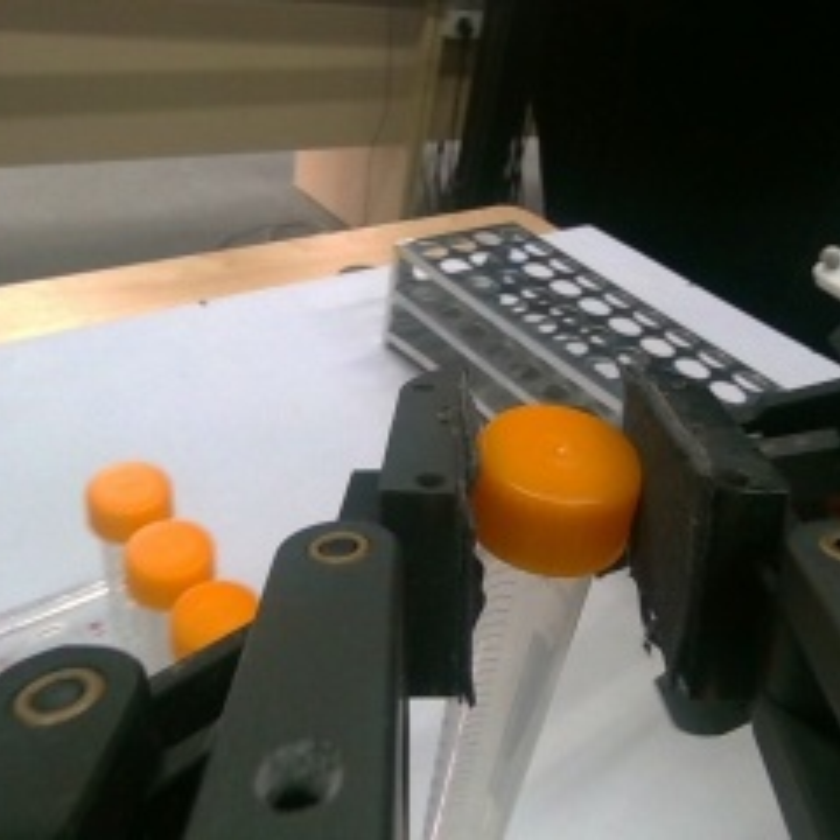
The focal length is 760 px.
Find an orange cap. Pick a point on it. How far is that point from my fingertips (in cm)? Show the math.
Where the fingertips would meet: pixel (538, 463), depth ~ 11.2 cm
Orange cap: pixel (215, 610), depth ~ 16.9 cm
Forward = object depth - fingertip depth = 16.9 - 11.2 = 5.7 cm
Right of the fingertips ~ -6.7 cm
Down from the fingertips ~ 3.6 cm
Total distance = sqrt(forward**2 + right**2 + down**2) = sqrt(5.7**2 + (-6.7)**2 + 3.6**2) = 9.5 cm
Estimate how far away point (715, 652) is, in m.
0.084
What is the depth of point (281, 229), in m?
2.172
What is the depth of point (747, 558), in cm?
8.0
